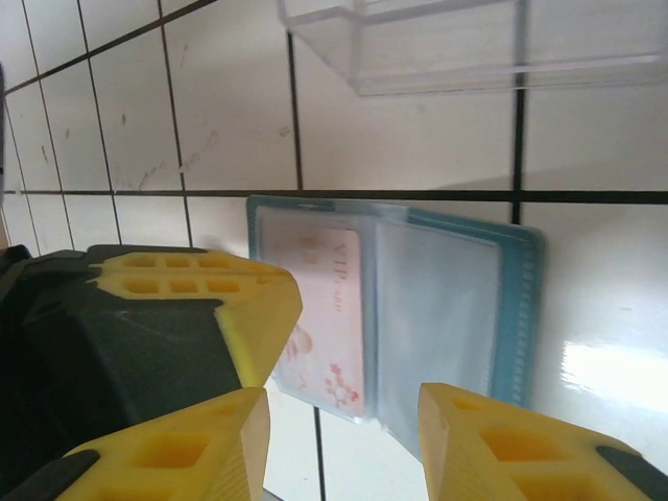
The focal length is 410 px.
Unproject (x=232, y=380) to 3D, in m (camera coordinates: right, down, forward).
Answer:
(-0.031, 0.038, 0.124)

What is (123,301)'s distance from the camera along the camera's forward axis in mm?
111

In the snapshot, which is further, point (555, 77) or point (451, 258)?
point (451, 258)

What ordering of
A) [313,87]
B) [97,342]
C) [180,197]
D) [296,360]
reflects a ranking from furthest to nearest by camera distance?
[180,197]
[296,360]
[313,87]
[97,342]

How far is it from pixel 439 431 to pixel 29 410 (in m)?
0.099

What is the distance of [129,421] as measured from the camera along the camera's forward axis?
0.383 ft

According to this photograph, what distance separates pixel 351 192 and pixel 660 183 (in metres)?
0.109

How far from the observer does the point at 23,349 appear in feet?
0.342

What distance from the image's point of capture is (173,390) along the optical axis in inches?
4.65

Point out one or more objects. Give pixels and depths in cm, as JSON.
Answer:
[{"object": "card holder", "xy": [459, 303], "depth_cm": 15.7}, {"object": "pale credit card", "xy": [324, 313], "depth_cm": 19.2}]

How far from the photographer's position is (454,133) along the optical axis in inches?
5.89

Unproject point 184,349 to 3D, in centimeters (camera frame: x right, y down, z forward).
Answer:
(-4.2, 2.6, 11.5)

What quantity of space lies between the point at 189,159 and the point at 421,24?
6.31 inches

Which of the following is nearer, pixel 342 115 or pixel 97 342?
pixel 97 342

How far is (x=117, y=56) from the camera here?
0.276 metres

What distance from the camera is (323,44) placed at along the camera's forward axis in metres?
0.175

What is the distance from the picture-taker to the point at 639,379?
13.0 centimetres
